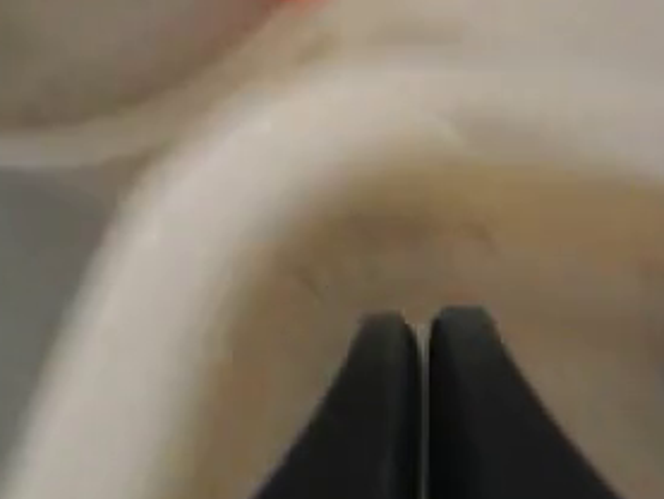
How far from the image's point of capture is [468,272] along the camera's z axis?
0.346 meters

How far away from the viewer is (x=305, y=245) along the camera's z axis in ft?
1.152

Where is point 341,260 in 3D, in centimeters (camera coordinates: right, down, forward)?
(0.3, 0.3, 35.2)

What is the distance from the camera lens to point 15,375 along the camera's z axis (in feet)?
1.178

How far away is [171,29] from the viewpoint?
1.227ft

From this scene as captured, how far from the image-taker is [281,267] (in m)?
0.351

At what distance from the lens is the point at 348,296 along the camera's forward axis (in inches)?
13.77

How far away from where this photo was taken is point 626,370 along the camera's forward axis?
10.2 cm

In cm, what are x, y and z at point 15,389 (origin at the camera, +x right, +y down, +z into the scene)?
(-9.0, 3.9, 35.8)

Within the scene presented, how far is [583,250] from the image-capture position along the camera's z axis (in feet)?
1.100

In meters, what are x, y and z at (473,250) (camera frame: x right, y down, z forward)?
(0.041, 0.000, 0.347)

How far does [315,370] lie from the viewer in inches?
13.61
